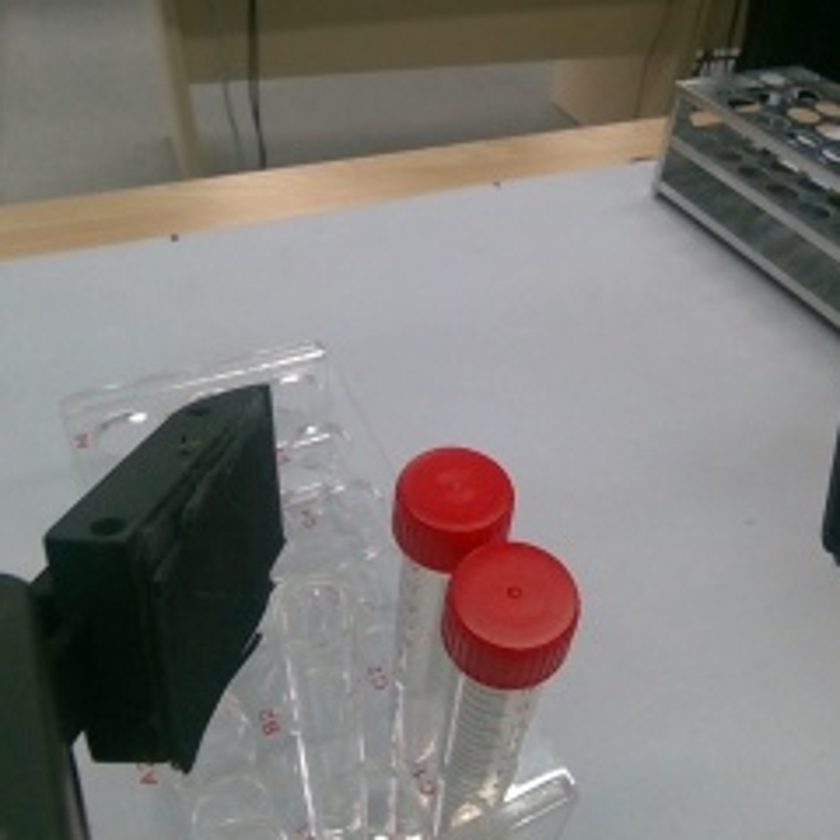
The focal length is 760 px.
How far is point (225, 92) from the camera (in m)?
1.474
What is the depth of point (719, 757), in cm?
22.9
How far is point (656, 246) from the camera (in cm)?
44.7
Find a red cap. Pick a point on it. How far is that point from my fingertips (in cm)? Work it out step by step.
Where the fingertips would meet: at (543, 433), depth: about 11.2 cm
Red cap: at (509, 621), depth: about 11.3 cm
Ahead = object depth - fingertip depth = 11.3 - 11.2 = 0.1 cm
Right of the fingertips: about -0.5 cm
Down from the fingertips: about 2.8 cm
Distance = sqrt(ahead^2 + right^2 + down^2) = sqrt(0.1^2 + (-0.5)^2 + 2.8^2) = 2.8 cm
